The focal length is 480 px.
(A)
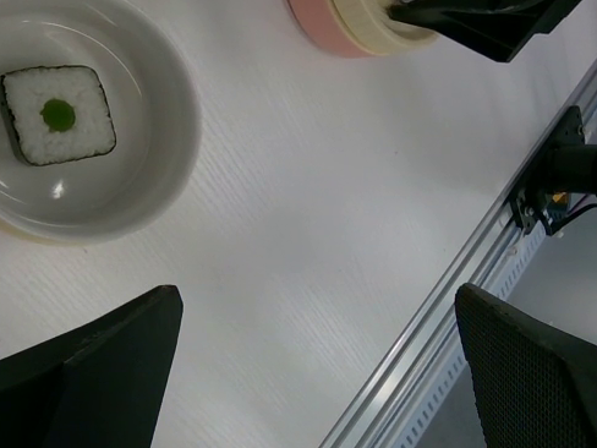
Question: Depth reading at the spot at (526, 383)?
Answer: 9.7 cm

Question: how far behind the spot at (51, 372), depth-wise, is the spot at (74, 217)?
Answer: 15.6 cm

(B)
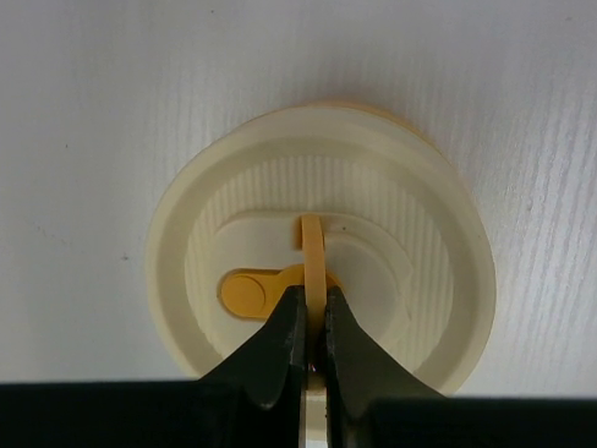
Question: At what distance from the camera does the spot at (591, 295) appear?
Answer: 20.2 cm

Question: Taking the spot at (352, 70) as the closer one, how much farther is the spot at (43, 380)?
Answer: 8.7 cm

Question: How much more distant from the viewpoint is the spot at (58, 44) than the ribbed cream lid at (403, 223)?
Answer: 5.7 cm

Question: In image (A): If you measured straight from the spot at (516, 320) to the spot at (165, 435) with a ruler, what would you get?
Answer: 27.5 cm

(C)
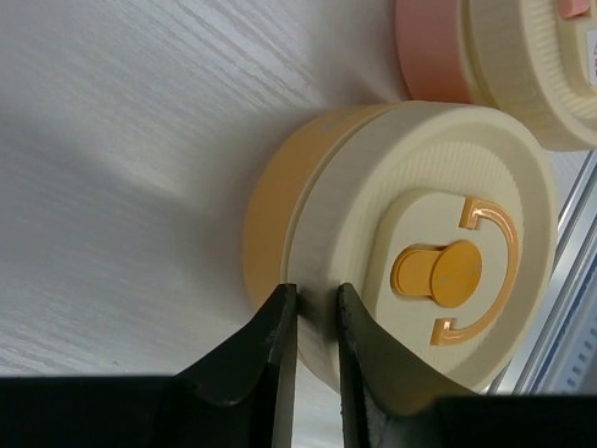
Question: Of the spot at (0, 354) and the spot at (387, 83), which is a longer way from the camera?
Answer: The spot at (387, 83)

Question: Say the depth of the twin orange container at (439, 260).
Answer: 15.6 cm

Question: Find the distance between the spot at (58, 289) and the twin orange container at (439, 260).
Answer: 12.5 cm

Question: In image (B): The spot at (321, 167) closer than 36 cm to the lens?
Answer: Yes

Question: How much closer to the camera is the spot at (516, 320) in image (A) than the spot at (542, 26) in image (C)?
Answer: 6.0 cm

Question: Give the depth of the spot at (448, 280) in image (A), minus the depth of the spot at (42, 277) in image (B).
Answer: 25.9 cm

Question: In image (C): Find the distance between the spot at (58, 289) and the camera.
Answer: 15.7 cm

